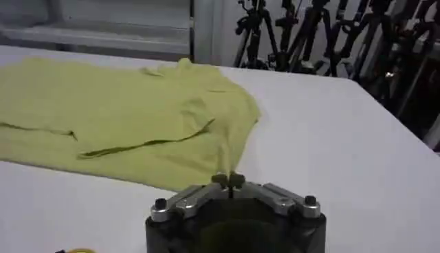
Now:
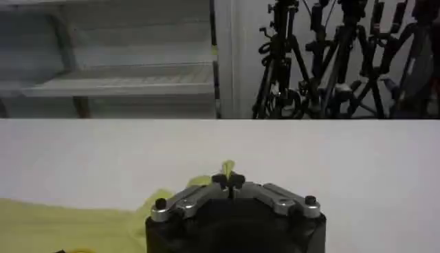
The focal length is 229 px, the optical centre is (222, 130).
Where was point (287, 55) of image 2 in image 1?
[259, 27]
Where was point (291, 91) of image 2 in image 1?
[259, 62]
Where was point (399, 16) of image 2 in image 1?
[363, 6]
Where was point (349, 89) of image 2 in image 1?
[312, 67]
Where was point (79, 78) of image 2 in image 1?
[64, 27]
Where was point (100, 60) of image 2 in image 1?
[86, 13]
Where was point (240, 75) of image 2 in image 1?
[220, 46]
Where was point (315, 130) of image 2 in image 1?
[252, 75]
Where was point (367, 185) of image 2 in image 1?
[268, 103]
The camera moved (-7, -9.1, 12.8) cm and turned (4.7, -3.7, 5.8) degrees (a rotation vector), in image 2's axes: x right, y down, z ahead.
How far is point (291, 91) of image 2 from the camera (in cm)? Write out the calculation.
Same point in image 1: (259, 62)
Lens distortion: small
Without the rotation = (259, 62) rotated by (-4.7, 3.7, -5.8) degrees = (267, 77)
Shift in x = 267 − 291 = -24 px
Pixels from centre = 267 − 222 = 45 px
Depth = (focal length × move right − pixels from centre × move ahead) ÷ shift = (229 × (-7) − 45 × 12.8) ÷ (-24) = (-1603 − 576) ÷ (-24) = -2179 ÷ (-24) = 90.8 cm
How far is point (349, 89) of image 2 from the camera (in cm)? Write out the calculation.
Same point in image 1: (312, 67)
Lens distortion: small
Without the rotation = (312, 67) rotated by (-4.7, 3.7, -5.8) degrees = (321, 76)
Shift in x = 321 − 349 = -28 px
Pixels from centre = 321 − 222 = 99 px
Depth = (focal length × move right − pixels from centre × move ahead) ÷ shift = (229 × (-7) − 99 × 12.8) ÷ (-28) = (-1603 − 1267.2) ÷ (-28) = -2870.2 ÷ (-28) = 102.5 cm
